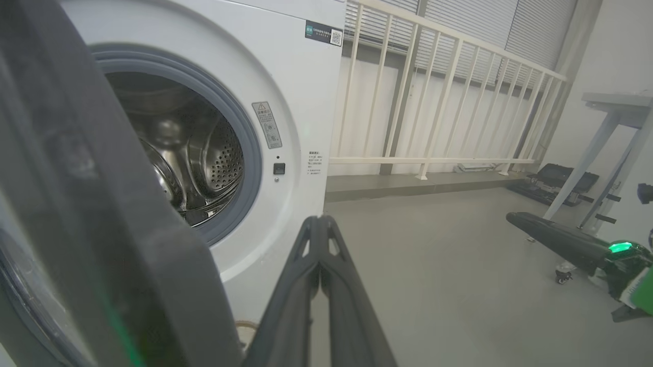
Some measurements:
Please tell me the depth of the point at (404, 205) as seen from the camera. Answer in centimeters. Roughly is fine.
146 cm
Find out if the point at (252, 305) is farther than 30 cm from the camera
Yes
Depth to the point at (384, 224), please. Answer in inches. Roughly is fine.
49 in
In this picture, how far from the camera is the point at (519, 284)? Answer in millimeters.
912 mm
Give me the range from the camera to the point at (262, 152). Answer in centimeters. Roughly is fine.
43 cm
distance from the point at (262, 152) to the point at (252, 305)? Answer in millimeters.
330 mm
